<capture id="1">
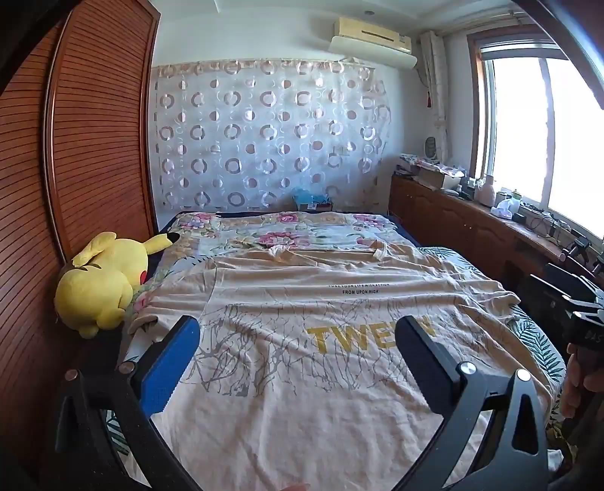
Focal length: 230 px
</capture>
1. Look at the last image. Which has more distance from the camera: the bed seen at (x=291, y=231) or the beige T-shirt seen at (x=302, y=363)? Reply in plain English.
It would be the bed.
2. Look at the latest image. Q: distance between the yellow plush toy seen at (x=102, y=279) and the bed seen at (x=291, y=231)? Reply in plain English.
Around 102.0 centimetres, point to point.
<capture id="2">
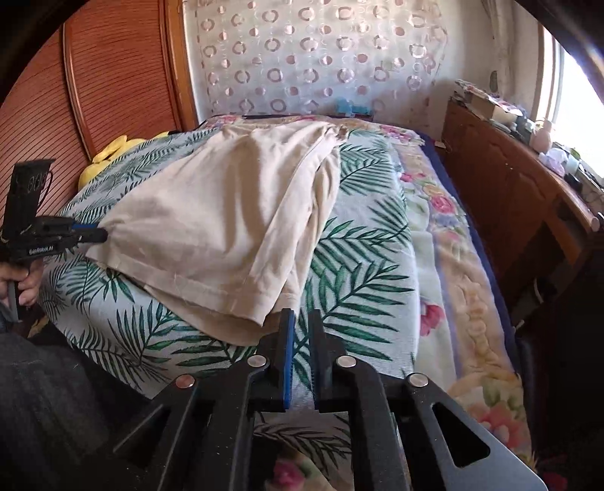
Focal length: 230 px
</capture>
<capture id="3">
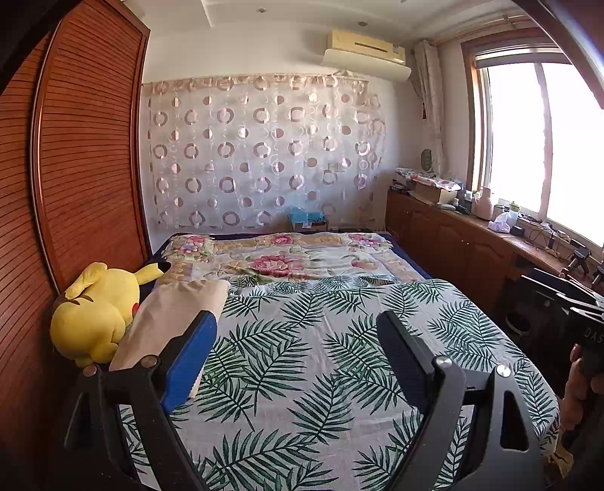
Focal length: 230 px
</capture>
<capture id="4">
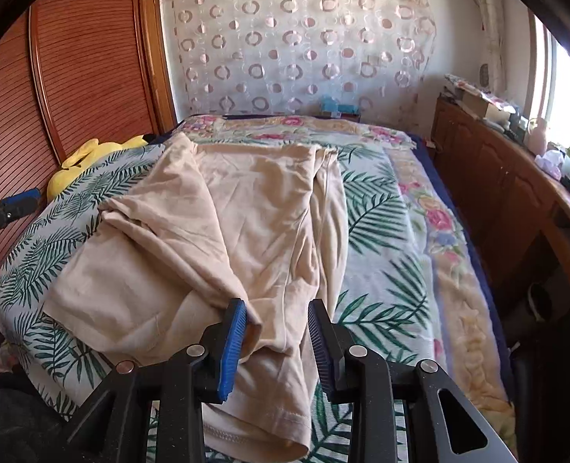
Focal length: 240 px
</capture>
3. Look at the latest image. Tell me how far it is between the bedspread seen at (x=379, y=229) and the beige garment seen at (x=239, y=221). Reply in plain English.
It's about 15.4 centimetres.
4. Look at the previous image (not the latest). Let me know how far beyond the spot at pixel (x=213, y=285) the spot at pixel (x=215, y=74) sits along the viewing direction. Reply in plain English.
That's about 111.9 centimetres.
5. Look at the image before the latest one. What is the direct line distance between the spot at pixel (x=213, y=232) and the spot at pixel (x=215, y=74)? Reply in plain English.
~151.0 centimetres
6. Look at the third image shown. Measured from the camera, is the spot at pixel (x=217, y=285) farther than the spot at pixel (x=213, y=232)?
nope
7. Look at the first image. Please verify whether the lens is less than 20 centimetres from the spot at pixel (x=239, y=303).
nope
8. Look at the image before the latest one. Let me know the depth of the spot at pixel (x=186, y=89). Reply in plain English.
153.2 centimetres.
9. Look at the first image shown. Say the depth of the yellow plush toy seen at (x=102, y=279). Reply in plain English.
Its depth is about 44.9 centimetres.
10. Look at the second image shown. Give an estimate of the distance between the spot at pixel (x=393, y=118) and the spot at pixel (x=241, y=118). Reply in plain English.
Approximately 132.2 centimetres.
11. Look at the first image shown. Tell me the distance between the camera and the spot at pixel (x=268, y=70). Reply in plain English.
157.9 centimetres from the camera.
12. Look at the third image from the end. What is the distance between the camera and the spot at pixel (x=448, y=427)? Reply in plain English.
About 4.6 centimetres from the camera.
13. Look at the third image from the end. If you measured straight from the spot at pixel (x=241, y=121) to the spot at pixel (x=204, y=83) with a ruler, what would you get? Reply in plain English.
~113.6 centimetres
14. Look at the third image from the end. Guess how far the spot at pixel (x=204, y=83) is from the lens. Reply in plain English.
Its depth is about 174.5 centimetres.
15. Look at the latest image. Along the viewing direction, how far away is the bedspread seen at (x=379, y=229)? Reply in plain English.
Its depth is about 25.4 centimetres.
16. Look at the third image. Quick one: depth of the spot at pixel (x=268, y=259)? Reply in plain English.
Its depth is about 123.3 centimetres.
